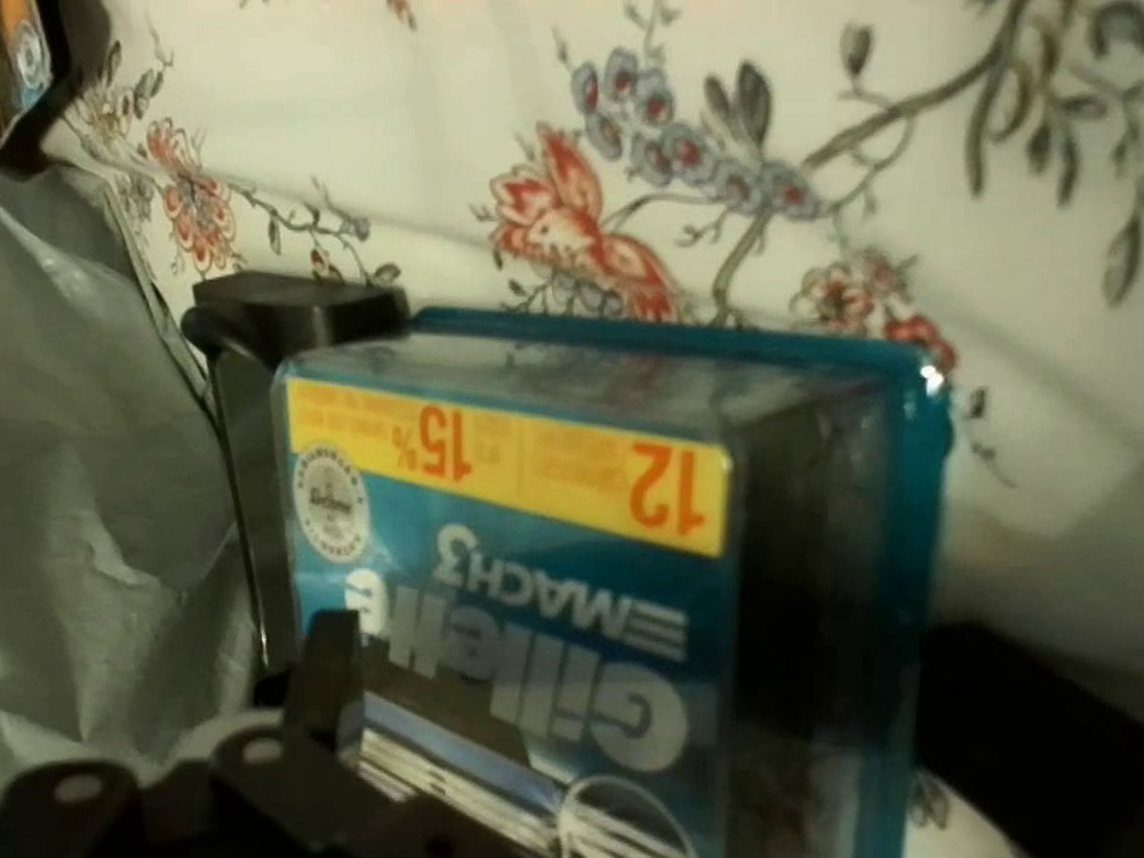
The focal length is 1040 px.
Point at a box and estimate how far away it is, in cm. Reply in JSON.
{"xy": [616, 528], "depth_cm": 12.5}
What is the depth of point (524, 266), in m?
0.167
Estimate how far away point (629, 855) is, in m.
0.138
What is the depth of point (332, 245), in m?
0.207
